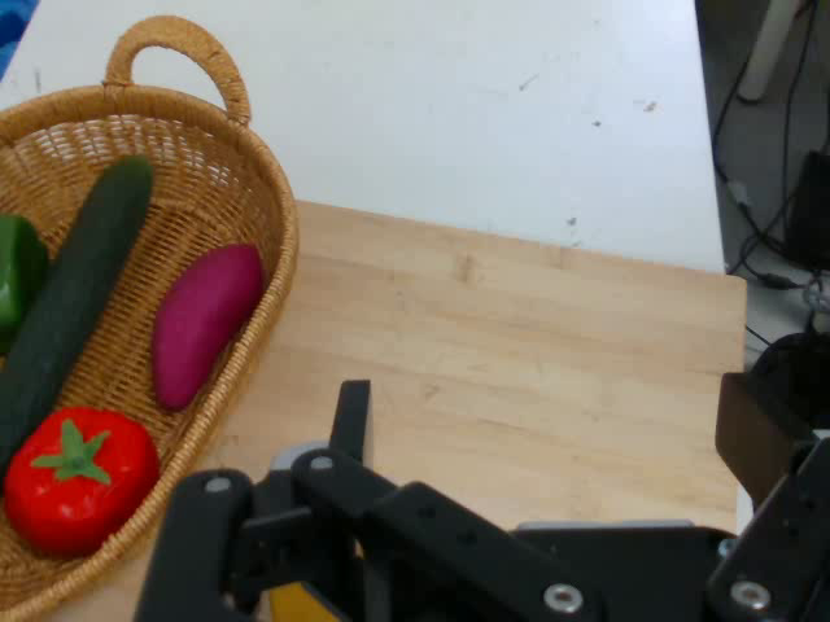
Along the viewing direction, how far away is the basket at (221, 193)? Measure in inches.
It's 22.2 inches away.
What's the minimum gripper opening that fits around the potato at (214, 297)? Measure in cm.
Something like 4.8 centimeters.
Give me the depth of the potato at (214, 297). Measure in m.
I'd say 0.493 meters.
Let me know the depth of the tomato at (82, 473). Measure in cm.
Somewhere near 40.7 centimeters.
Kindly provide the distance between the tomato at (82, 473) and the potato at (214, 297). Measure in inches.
Best guess: 5.3 inches.
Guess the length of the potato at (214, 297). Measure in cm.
around 10.9 centimeters
